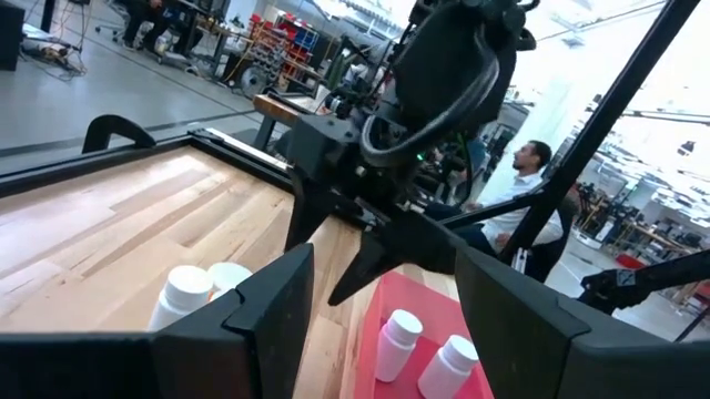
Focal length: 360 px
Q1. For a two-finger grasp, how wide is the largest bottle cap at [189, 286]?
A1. 3.2 cm

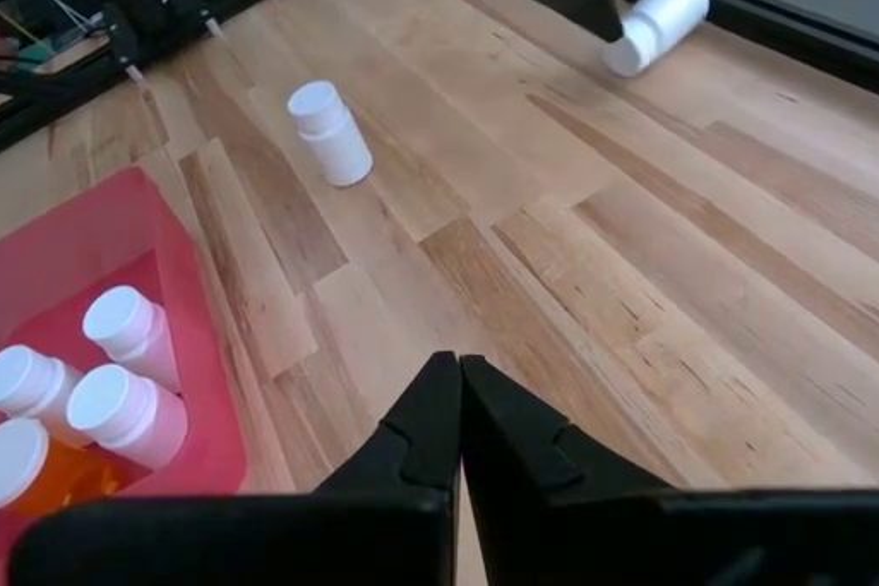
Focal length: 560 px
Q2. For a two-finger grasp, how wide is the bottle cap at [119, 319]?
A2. 3.4 cm

